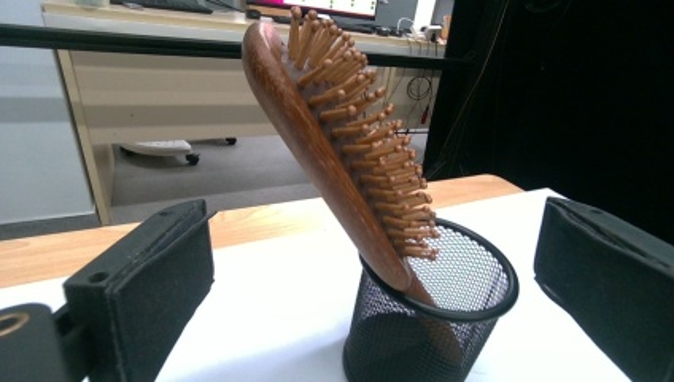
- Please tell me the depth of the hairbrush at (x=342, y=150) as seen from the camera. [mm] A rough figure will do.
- 121mm
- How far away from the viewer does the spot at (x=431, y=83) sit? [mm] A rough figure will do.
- 1645mm
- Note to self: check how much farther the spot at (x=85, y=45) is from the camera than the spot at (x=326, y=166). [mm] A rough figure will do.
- 646mm
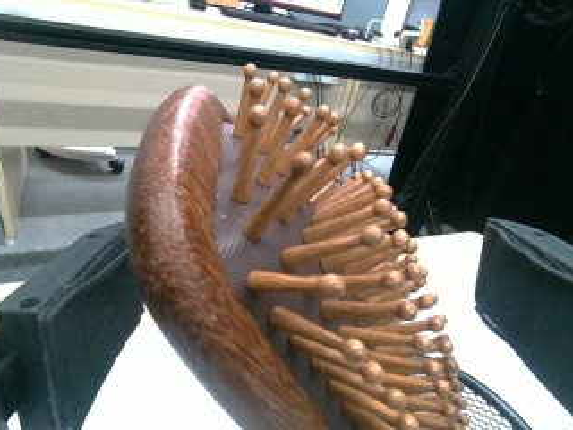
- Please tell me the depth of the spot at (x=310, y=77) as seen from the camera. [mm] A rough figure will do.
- 1350mm
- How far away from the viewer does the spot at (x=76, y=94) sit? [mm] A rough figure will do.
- 1097mm
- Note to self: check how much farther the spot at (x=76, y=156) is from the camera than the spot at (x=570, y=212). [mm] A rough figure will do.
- 397mm
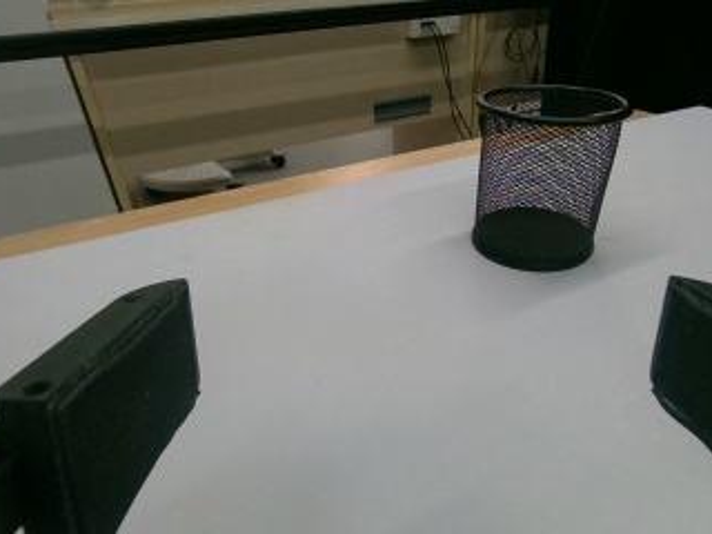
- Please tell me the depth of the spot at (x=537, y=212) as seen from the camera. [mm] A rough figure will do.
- 289mm
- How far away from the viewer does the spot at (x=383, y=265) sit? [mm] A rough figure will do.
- 325mm
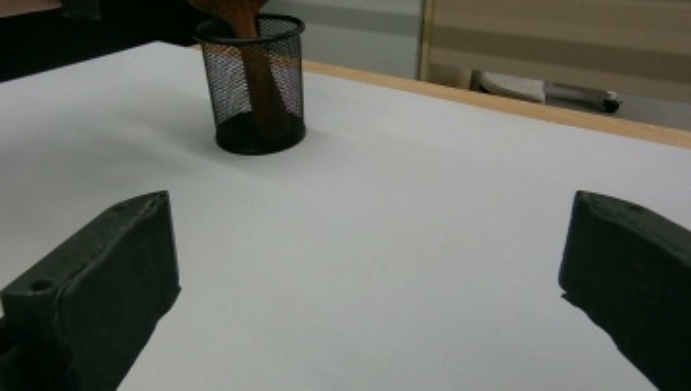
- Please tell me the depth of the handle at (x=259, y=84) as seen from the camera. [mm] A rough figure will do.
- 325mm
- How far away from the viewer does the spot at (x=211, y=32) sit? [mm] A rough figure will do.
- 345mm
